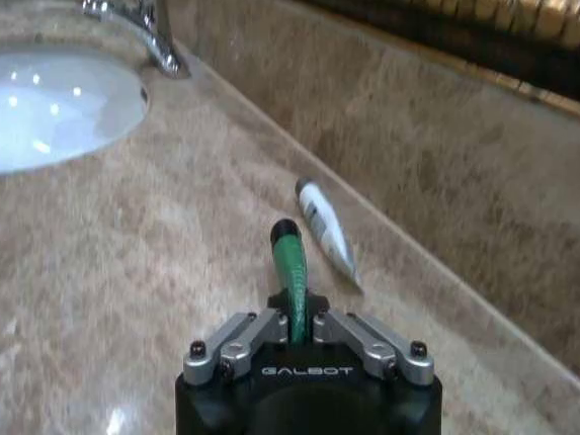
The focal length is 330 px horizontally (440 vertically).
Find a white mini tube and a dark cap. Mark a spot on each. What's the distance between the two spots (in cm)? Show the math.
White mini tube: pixel (326, 234), depth ~ 28.9 cm
Dark cap: pixel (283, 231), depth ~ 25.3 cm
Gap in the image plane ~ 3.8 cm
Depth gap = 28.9 - 25.3 = 3.6 cm
Total distance = sqrt(gap in the image plane**2 + depth gap**2) = sqrt(3.8**2 + 3.6**2) = 5.2 cm
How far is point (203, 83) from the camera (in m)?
0.567
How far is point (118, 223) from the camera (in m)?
0.300
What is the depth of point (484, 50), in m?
0.243
